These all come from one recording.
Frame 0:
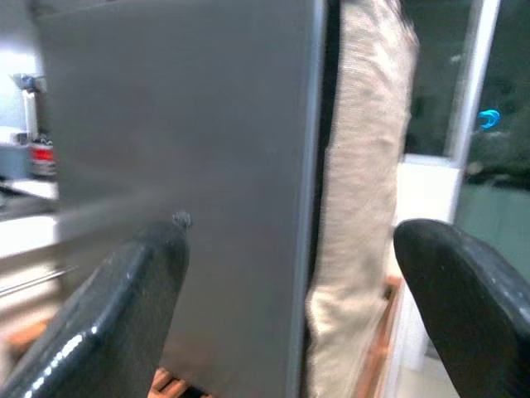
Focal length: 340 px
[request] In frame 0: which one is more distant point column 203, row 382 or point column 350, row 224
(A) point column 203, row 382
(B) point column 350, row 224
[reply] (A)
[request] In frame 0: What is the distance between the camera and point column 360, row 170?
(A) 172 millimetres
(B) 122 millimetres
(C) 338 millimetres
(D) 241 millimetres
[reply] (C)
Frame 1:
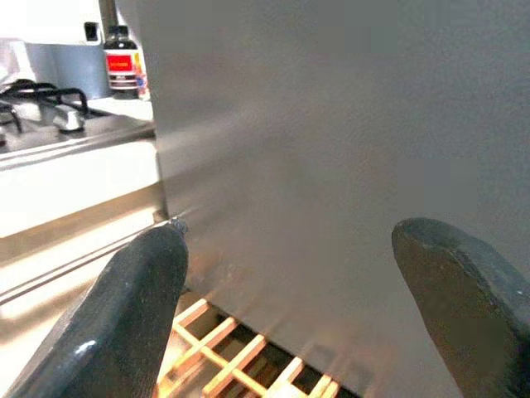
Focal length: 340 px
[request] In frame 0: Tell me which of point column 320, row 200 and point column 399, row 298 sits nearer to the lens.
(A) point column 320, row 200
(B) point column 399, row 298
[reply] (A)
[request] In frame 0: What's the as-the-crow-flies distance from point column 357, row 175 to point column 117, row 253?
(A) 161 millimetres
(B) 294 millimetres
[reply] (B)
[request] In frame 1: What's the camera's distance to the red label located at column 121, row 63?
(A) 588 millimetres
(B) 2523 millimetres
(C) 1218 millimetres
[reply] (A)
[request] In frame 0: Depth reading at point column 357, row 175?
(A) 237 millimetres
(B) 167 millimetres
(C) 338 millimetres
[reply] (C)
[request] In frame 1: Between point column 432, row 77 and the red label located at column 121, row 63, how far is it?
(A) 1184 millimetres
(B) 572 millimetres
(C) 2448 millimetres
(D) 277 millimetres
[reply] (B)
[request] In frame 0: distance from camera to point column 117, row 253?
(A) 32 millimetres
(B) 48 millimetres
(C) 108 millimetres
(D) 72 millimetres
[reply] (D)
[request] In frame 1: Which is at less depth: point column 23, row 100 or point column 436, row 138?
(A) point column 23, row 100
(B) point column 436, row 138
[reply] (B)
